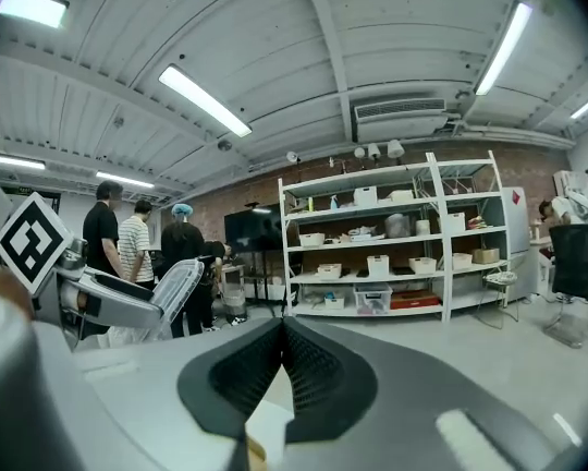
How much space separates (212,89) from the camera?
137.3cm

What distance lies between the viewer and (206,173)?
3.283m

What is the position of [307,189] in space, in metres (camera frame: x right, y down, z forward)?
(0.191, -0.642, 2.240)

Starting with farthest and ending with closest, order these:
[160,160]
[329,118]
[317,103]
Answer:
[160,160]
[329,118]
[317,103]

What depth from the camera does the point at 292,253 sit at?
2281 mm

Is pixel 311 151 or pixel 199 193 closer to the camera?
pixel 311 151

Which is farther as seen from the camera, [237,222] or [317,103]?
[237,222]

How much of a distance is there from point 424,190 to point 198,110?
3227 millimetres

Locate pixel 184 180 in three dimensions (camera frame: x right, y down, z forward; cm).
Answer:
(-262.8, -134.1, 340.7)

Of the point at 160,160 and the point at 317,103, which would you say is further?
the point at 160,160

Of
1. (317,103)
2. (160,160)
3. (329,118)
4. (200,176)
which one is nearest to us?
(317,103)

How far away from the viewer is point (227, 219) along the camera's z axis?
2.721 metres

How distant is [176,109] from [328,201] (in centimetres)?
248.5

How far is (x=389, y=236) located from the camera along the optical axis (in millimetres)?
1784

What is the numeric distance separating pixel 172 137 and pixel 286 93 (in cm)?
181.6

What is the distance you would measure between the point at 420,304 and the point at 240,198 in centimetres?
336.7

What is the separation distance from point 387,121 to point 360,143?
0.569 metres

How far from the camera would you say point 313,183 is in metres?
2.047

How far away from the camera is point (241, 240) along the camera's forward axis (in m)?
2.597

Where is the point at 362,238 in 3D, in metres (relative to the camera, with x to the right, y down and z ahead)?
(0.827, 0.032, 1.935)

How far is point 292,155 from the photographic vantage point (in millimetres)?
2103

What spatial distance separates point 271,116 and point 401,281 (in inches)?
113.50

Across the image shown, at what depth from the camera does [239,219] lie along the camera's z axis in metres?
2.627
